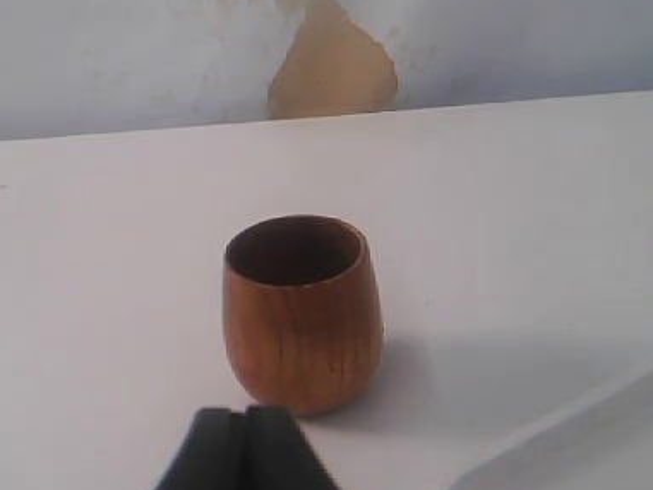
### Please work out how wide the wooden cup is. Measure in centimeters. Return JSON.
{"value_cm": 7.1}

### Tell me how far into the scene the wooden cup sits, measured from the camera. Measure in centimeters. Return JSON.
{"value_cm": 35.9}

